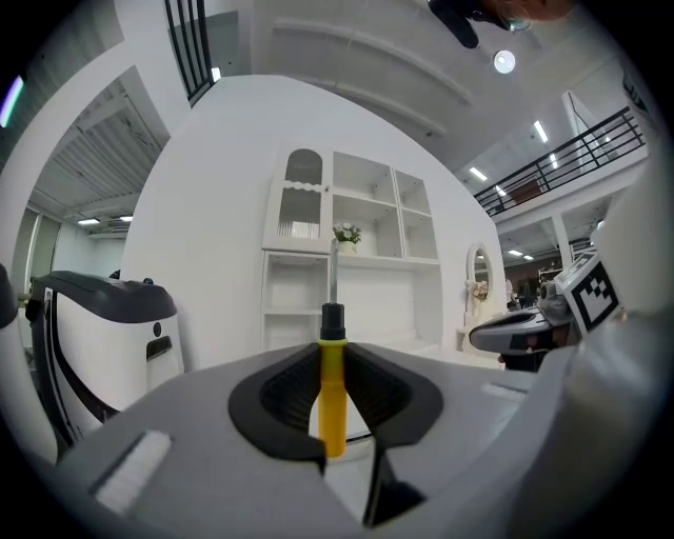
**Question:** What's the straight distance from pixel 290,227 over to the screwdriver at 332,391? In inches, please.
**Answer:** 25.1

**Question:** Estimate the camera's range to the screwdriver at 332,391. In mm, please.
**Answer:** 96

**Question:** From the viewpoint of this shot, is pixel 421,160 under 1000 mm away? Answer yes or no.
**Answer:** No

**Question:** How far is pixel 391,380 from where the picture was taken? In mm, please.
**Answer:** 63

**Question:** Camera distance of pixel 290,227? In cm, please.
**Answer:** 65.2

